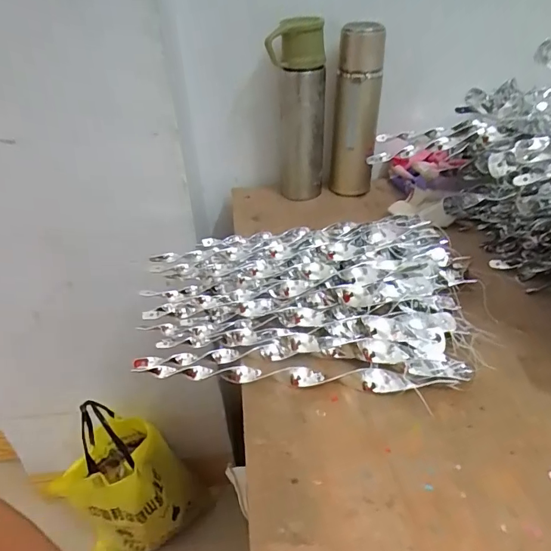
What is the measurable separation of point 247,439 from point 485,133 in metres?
0.435

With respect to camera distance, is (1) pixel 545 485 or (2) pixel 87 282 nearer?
(1) pixel 545 485

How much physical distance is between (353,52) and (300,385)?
46.6 cm

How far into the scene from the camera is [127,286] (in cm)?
70.3

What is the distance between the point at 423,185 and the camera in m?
0.661

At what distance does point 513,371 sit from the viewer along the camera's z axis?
40.7cm

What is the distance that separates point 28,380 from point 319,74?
0.731 metres

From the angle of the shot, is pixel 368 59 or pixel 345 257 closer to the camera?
pixel 345 257

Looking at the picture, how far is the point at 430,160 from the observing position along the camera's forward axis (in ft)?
2.325

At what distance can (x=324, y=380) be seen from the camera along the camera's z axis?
387 mm

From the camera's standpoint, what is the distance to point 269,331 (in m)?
0.430

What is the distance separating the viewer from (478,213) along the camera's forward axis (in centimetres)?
60.4

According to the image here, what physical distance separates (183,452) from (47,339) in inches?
16.48

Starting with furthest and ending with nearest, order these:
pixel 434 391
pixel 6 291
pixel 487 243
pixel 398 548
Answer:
pixel 6 291, pixel 487 243, pixel 434 391, pixel 398 548

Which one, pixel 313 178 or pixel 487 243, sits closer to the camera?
pixel 487 243

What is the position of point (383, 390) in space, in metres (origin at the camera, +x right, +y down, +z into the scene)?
(0.093, 0.099, 0.378)

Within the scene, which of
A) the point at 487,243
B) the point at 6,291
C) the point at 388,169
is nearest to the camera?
the point at 487,243

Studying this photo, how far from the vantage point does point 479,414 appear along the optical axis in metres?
0.370

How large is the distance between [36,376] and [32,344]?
8.5cm

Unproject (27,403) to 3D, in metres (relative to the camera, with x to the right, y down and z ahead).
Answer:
(-0.475, 0.245, 0.838)

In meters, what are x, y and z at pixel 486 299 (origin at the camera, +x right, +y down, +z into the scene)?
(0.234, 0.026, 0.484)

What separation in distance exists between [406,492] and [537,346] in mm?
219

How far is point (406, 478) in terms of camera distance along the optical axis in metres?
0.324
